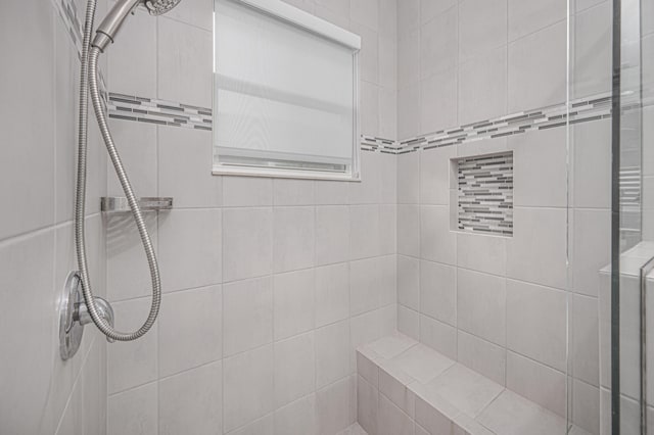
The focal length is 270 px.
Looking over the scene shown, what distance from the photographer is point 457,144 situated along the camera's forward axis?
142cm

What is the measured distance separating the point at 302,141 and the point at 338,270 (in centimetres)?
73

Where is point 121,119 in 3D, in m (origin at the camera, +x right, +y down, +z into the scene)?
(-0.72, -0.34, 0.95)

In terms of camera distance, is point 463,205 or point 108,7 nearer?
point 108,7

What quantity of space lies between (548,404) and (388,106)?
168cm

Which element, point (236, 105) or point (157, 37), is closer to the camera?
point (157, 37)

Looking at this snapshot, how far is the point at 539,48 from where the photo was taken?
3.69ft

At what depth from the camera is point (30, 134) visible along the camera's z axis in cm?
33

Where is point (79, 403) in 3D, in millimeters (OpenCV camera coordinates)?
(-505, 380, 552)

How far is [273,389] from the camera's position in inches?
50.4

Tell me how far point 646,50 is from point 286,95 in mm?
1211

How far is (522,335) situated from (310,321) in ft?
3.19

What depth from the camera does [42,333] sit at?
35 cm

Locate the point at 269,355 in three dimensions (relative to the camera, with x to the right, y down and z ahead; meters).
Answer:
(-0.27, 0.65, 1.28)

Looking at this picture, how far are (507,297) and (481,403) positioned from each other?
47cm

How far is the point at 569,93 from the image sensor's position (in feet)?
2.38

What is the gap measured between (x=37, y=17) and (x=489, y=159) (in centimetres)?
156

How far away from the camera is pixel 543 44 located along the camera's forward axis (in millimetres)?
1112

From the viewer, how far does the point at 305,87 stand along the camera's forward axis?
1.43 meters

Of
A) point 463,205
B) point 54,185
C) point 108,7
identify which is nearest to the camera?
point 54,185

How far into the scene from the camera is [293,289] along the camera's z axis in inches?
53.4

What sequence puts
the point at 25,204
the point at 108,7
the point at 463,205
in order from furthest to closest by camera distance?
the point at 463,205, the point at 108,7, the point at 25,204
